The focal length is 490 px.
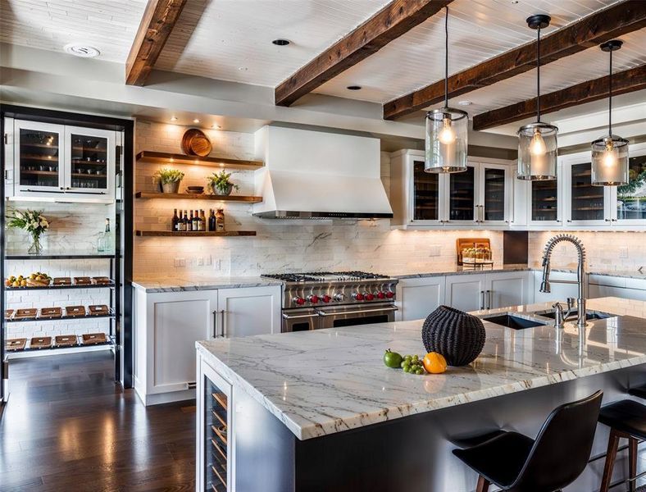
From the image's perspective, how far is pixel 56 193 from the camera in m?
4.05

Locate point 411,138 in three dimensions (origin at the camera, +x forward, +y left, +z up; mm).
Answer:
(5215, -956, 1150)

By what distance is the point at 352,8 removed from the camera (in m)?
2.82

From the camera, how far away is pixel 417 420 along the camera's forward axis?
1.82 m

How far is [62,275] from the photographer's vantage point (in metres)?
5.14

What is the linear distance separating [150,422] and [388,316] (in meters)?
2.31

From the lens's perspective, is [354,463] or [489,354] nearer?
[354,463]

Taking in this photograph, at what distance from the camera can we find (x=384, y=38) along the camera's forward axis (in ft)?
9.44

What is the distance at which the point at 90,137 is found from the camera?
4.17 meters

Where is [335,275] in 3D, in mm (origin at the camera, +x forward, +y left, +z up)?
(4922, -129, -295)

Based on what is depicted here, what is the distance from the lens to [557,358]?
2014 mm

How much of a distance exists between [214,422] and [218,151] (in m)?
3.19

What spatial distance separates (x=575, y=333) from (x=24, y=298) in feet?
16.7

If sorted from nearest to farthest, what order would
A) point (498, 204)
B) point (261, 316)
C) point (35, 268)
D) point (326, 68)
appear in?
point (326, 68) < point (261, 316) < point (35, 268) < point (498, 204)

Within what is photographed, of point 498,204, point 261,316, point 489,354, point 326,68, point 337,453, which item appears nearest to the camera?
point 337,453

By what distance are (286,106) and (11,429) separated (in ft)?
10.8

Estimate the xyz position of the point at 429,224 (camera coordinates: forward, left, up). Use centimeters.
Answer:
(557, -123, 25)

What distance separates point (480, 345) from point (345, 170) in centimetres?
329

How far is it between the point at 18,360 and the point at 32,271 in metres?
0.93

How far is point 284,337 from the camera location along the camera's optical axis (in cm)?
240

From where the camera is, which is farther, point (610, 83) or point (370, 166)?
point (370, 166)

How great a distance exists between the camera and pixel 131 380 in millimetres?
4254

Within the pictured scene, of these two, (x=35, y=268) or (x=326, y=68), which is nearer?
(x=326, y=68)
